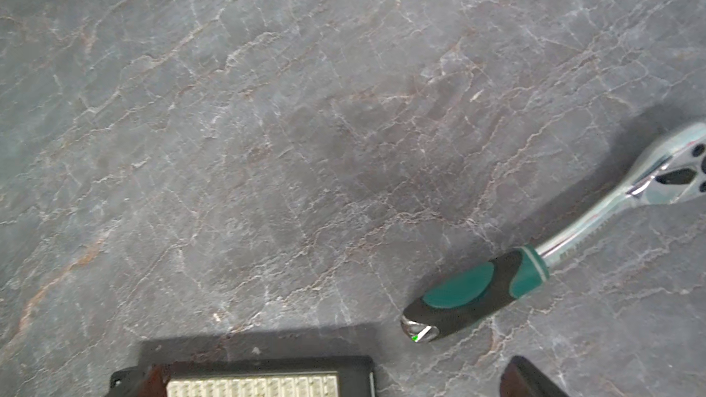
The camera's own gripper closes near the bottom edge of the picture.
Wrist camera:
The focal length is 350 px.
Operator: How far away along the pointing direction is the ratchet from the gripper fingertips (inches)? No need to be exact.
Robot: 3 inches
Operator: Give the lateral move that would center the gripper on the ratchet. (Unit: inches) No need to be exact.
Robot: 6 inches to the right
